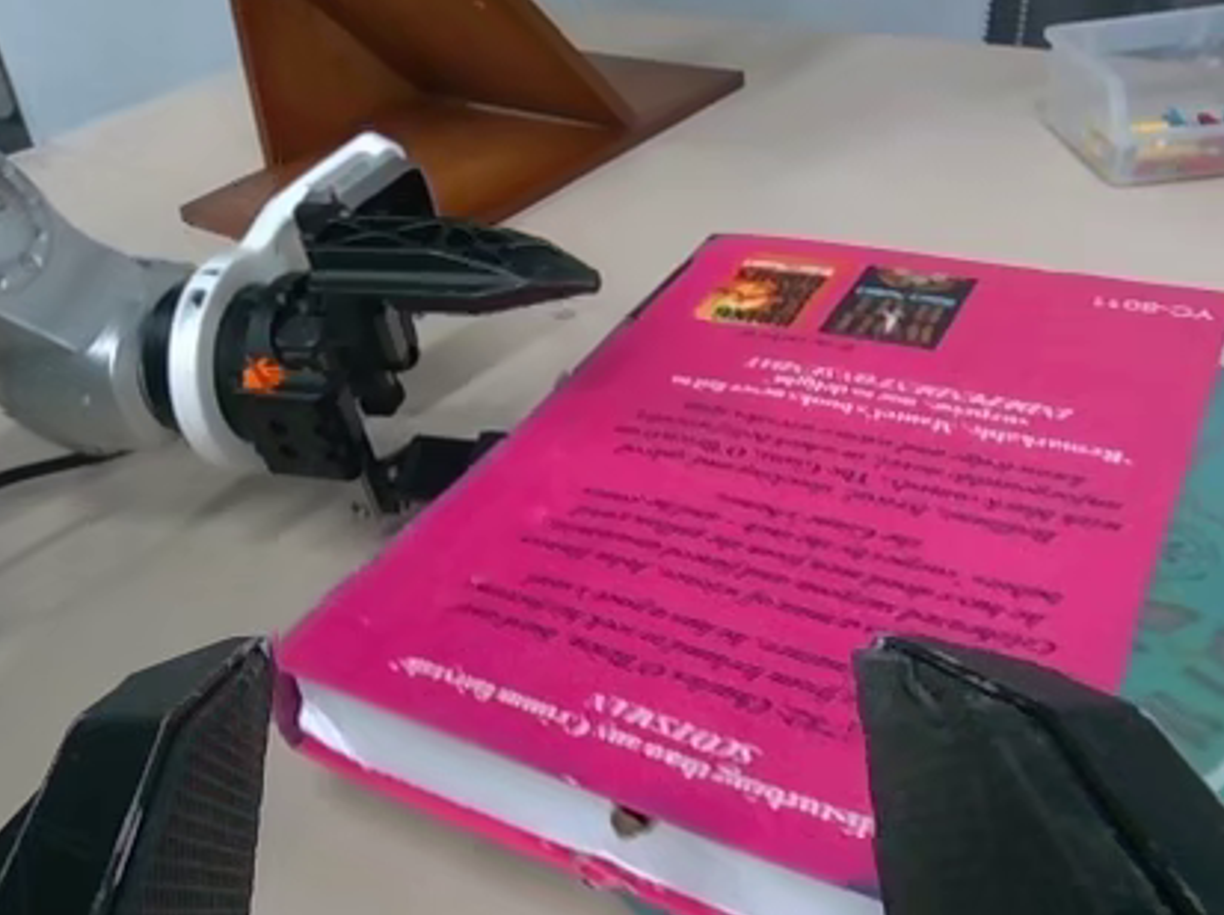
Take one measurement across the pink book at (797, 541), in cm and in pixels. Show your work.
Physical span ≈ 15.1 cm
Edges: (523, 428), (1120, 675)
Span in pixels = √((1120 − 523)² + (675 − 428)²) = 646 px
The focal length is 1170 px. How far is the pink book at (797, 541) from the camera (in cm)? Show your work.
Distance = focal length × physical span / span in pixels = 1170 × 15.1 / 646 = 27.3 cm
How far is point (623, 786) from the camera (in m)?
0.211
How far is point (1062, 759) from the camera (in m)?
0.073
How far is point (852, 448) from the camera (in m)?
0.274
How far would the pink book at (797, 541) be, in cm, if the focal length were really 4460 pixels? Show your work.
Distance = focal length × physical span / span in pixels = 4460 × 15.1 / 646 = 104.3 cm
